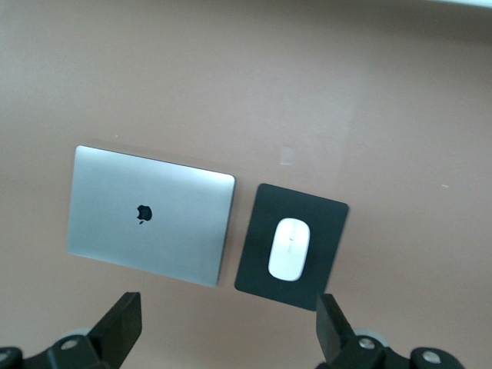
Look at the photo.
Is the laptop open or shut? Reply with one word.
Shut
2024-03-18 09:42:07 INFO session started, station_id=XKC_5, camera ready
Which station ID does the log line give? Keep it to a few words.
XKC_5
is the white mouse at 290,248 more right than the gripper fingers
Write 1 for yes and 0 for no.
1
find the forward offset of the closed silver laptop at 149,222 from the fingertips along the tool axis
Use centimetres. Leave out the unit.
38.4
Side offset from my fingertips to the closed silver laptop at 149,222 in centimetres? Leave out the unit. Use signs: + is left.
17.3
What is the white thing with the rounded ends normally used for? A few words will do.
moving a computer's pointer and clicking
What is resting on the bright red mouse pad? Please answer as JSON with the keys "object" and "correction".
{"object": "a white computer mouse", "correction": "the mouse pad is black, not bright red"}
